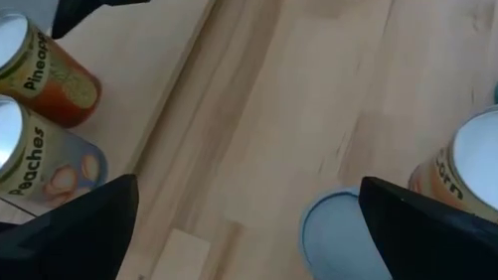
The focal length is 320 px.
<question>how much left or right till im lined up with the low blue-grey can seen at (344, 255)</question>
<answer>For the low blue-grey can seen at (344, 255): 6.2 cm right.</answer>
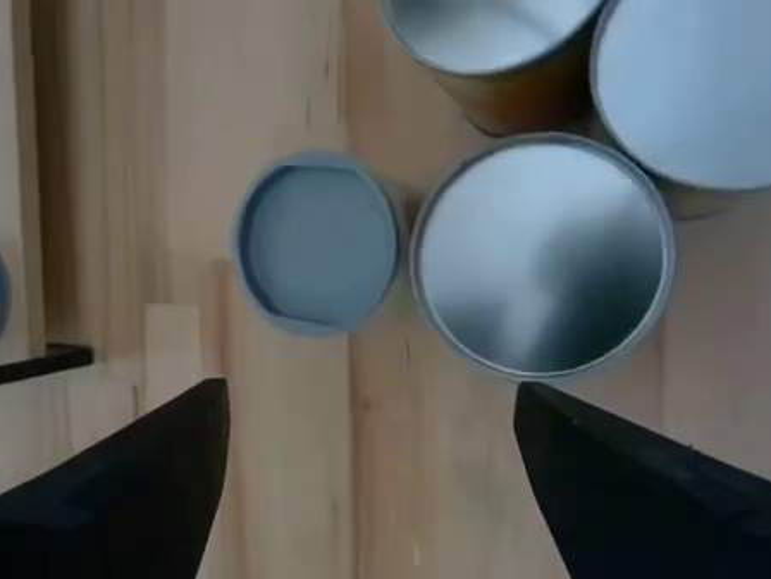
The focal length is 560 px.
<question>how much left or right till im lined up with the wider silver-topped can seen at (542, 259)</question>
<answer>For the wider silver-topped can seen at (542, 259): 4.9 cm right.</answer>
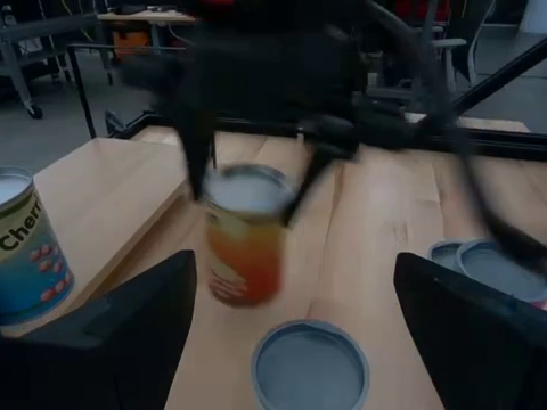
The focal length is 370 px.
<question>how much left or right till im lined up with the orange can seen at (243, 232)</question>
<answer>For the orange can seen at (243, 232): 2.9 cm left.</answer>
